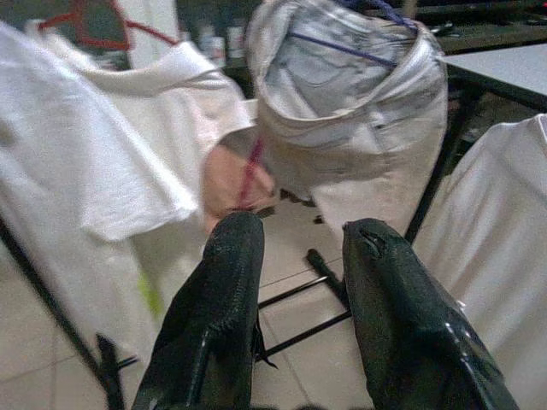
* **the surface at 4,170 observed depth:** 43.1 cm
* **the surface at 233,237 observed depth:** 8.1 cm
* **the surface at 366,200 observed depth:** 70.4 cm
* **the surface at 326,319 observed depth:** 99.0 cm
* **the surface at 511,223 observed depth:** 36.9 cm
